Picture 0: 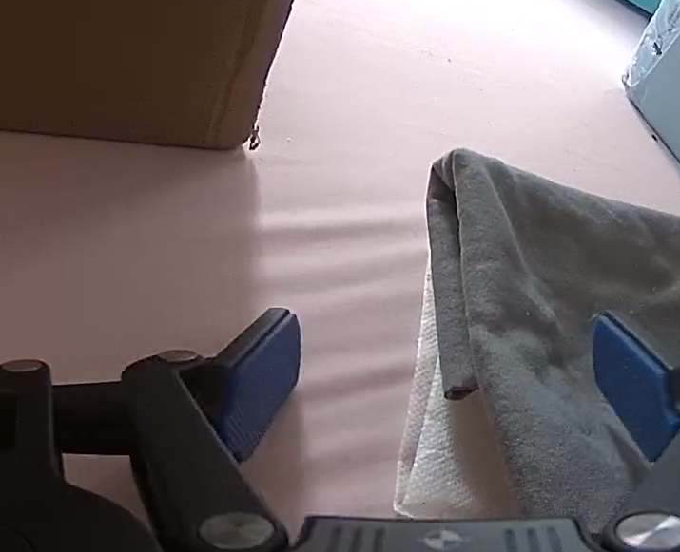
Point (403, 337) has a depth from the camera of 16.9 cm.
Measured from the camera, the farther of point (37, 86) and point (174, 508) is point (37, 86).
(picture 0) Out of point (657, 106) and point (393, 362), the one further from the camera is point (657, 106).
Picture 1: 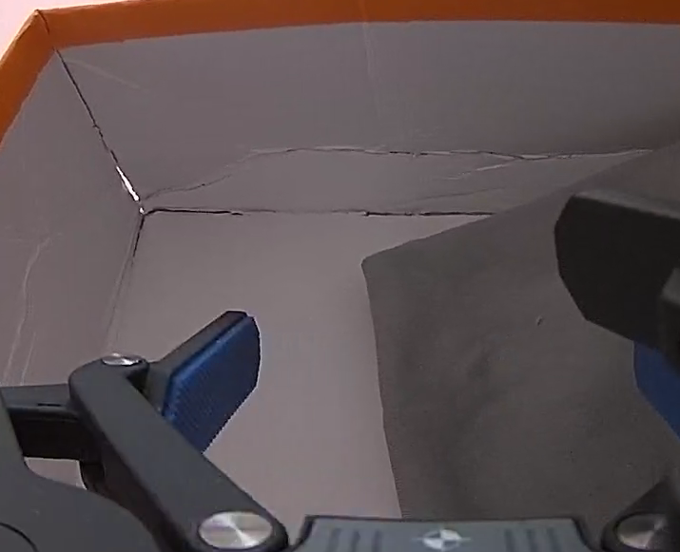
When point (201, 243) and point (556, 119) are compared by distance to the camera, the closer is point (556, 119).
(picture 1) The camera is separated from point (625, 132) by 20.1 cm.
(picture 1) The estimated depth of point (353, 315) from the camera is 22.9 cm.
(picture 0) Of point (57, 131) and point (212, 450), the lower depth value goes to point (212, 450).
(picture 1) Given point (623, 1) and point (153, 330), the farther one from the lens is point (153, 330).
